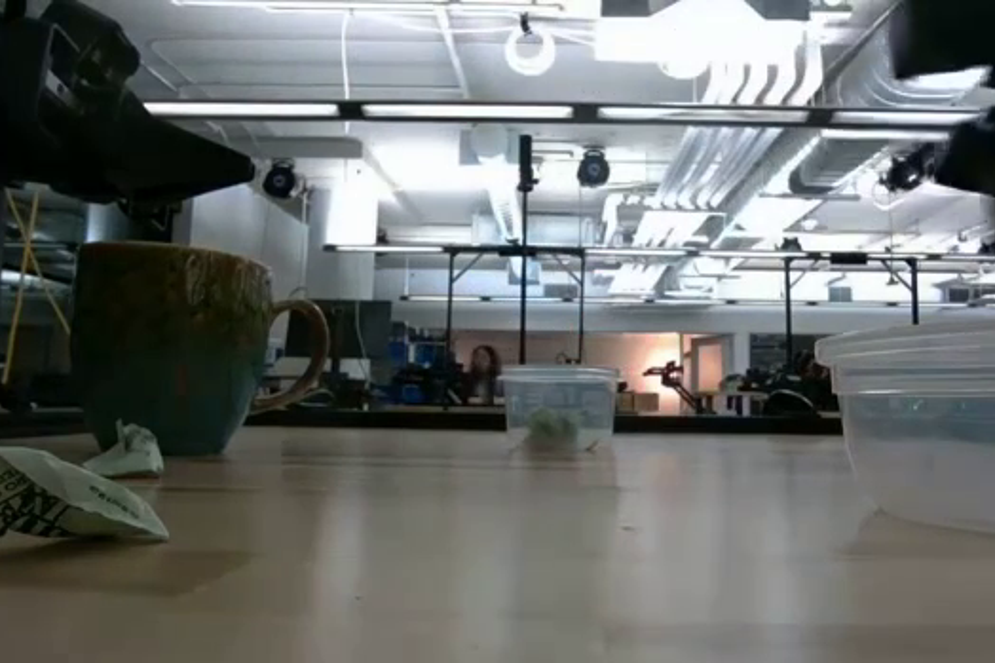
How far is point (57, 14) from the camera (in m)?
0.370
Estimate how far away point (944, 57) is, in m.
0.316
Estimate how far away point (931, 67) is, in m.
0.323
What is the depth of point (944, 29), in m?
0.298
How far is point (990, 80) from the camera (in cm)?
32.1
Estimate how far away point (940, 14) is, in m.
0.286
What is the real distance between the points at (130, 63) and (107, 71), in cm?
2.2
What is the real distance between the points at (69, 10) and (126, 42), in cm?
3.5
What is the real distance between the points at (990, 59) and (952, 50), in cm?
2.3
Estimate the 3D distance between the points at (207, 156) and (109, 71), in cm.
9.5
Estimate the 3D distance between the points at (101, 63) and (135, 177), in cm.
8.9
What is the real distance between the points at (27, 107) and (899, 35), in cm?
43.3
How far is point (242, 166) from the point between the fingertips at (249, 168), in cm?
1.4
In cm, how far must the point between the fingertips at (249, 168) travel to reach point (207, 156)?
2.7
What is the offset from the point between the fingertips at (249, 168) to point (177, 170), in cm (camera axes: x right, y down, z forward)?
-2.8, 1.0, -3.2
